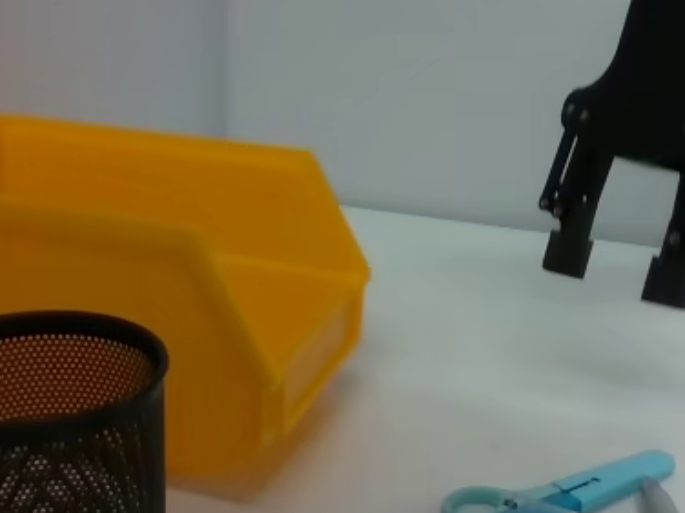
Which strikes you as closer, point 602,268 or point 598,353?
point 598,353

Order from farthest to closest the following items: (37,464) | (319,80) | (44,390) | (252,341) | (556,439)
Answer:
(319,80) → (556,439) → (252,341) → (44,390) → (37,464)

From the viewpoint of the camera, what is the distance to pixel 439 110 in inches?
33.71

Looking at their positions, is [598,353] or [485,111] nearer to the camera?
[598,353]

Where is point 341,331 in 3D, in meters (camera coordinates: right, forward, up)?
(0.000, 0.540, -0.037)

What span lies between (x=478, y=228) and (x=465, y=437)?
33.9 centimetres

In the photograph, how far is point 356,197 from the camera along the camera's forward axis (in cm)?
89.8

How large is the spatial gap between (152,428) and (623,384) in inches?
12.91

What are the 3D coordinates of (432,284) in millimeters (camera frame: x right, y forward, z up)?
(59, 731, -19)

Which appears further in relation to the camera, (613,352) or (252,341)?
(613,352)

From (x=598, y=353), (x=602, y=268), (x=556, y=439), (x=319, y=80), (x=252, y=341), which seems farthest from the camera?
(x=319, y=80)

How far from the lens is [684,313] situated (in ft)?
2.294

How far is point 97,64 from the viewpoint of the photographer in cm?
70.3

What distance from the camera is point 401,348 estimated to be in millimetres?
629

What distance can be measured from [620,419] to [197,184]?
244 millimetres

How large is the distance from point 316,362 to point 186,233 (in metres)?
0.106

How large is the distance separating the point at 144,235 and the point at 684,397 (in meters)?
0.307

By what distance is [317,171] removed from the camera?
553 millimetres

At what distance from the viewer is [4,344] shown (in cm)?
38.2

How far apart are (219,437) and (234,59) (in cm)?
48.9

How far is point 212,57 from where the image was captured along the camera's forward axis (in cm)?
87.5

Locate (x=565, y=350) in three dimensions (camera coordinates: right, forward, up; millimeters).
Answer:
(127, 636, -54)

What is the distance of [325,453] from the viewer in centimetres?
51.2
